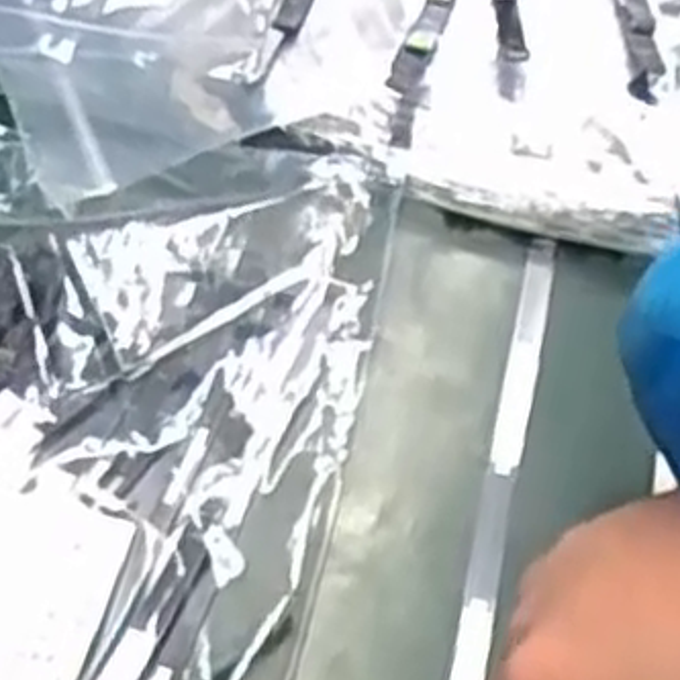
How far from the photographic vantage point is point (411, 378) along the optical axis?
1.105 ft

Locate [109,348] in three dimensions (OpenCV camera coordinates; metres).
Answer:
(-0.053, 0.002, 0.318)

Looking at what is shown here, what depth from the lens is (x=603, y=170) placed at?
1.194ft

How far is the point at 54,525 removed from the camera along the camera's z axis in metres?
0.29

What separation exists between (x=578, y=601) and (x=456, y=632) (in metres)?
0.07

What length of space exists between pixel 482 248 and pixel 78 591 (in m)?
0.15

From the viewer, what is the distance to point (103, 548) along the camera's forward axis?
0.960 feet

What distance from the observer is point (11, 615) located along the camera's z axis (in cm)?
27.9

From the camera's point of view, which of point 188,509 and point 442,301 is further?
point 442,301

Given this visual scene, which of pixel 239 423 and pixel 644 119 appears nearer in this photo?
pixel 239 423

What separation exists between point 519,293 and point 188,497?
104 millimetres

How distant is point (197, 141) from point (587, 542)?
16.8cm

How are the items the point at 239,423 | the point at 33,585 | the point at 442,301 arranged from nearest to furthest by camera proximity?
the point at 33,585 → the point at 239,423 → the point at 442,301

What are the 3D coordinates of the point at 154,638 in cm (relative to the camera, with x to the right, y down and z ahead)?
(-3.8, 6.0, 28.0)

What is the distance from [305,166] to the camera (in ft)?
1.17

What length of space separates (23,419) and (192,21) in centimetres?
13.5

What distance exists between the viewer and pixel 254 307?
0.33 meters

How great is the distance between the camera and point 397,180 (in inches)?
14.25

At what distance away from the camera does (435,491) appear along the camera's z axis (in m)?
0.32

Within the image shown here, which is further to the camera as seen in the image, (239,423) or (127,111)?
(127,111)

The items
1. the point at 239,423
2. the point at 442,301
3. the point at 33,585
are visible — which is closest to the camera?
the point at 33,585

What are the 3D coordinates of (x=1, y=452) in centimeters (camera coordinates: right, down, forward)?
(-7.6, 2.5, 30.5)

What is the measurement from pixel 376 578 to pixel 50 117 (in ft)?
0.51
